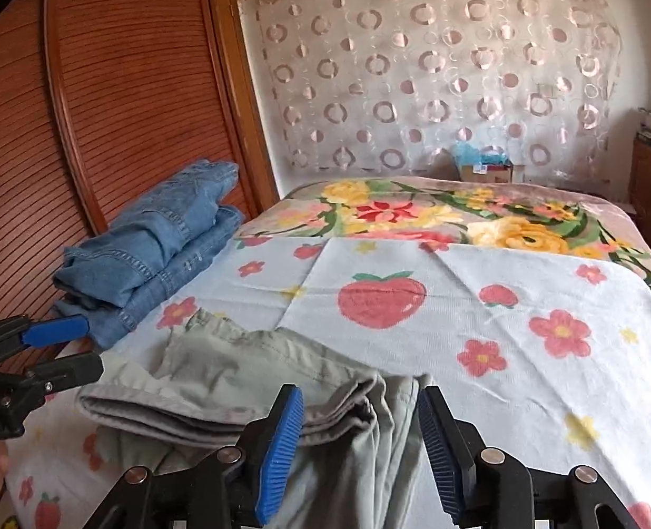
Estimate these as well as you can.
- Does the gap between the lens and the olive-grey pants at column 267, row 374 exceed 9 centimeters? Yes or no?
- Yes
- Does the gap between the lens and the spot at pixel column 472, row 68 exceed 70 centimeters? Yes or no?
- Yes
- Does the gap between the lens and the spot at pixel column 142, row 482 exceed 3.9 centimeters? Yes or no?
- Yes
